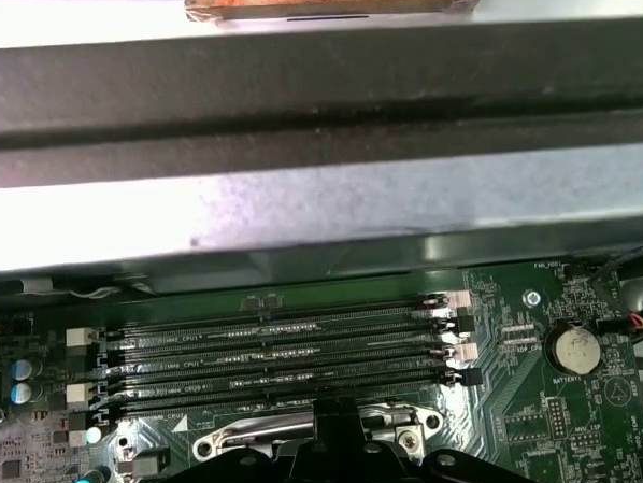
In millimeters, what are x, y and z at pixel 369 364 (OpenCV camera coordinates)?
(20, 51, 178)

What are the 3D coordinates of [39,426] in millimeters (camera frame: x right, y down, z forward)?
(-112, 74, 164)

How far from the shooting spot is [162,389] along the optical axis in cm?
16.9

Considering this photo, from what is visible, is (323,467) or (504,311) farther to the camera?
(504,311)

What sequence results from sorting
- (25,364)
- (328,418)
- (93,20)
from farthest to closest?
(93,20) → (25,364) → (328,418)

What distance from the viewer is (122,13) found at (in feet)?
0.72

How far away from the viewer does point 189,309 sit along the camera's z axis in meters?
0.18

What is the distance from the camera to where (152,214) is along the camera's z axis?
3.4 centimetres

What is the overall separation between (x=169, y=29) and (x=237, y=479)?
0.710ft

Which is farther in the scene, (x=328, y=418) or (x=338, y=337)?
(x=338, y=337)

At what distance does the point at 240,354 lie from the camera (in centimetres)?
17.4

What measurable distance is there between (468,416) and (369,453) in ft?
0.29

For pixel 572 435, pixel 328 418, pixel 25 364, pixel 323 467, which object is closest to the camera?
pixel 323 467

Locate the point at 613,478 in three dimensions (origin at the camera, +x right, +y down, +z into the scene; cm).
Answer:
(12.4, 10.0, 18.0)

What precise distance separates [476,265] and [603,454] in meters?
0.10

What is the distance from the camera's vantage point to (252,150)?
3.6 cm

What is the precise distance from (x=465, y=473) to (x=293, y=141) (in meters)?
0.10

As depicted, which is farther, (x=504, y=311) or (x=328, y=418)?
(x=504, y=311)

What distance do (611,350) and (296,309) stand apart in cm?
14.1

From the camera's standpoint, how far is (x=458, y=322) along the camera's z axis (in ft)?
0.56

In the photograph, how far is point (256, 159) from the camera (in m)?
0.04

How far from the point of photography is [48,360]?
0.17 meters
